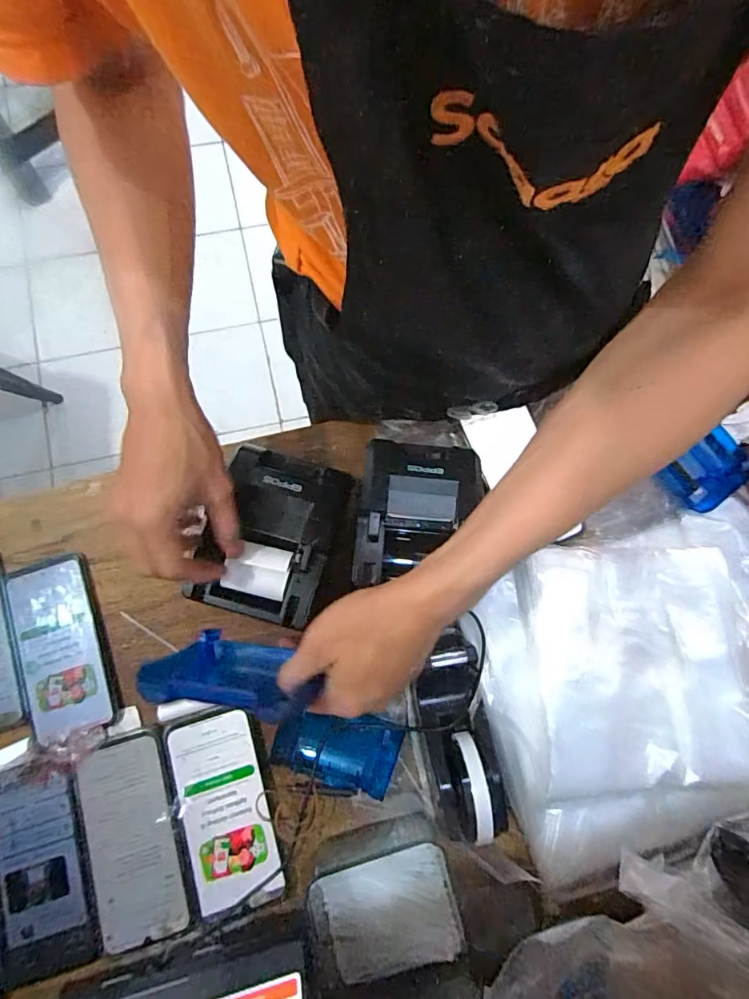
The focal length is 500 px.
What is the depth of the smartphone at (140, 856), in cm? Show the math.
Edges: (115, 743), (148, 944)
True span across the line of sight ~ 17.9 cm
Span in the image = sqrt((148 - 115)**2 + (944 - 743)**2) = 204 px
Distance from the camera = focal length * true span / span in the image = 500 * 17.9 / 204 = 43.9 cm
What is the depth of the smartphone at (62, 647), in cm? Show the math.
Edges: (39, 562), (82, 730)
True span across the line of sight ~ 16.3 cm
Span in the image = sqrt((82 - 39)**2 + (730 - 562)**2) = 173 px
Distance from the camera = focal length * true span / span in the image = 500 * 16.3 / 173 = 47.1 cm
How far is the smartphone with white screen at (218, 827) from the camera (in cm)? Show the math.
Edges: (211, 711), (251, 907)
True span across the line of sight ~ 17.9 cm
Span in the image = sqrt((251 - 211)**2 + (907 - 711)**2) = 200 px
Distance from the camera = focal length * true span / span in the image = 500 * 17.9 / 200 = 44.8 cm
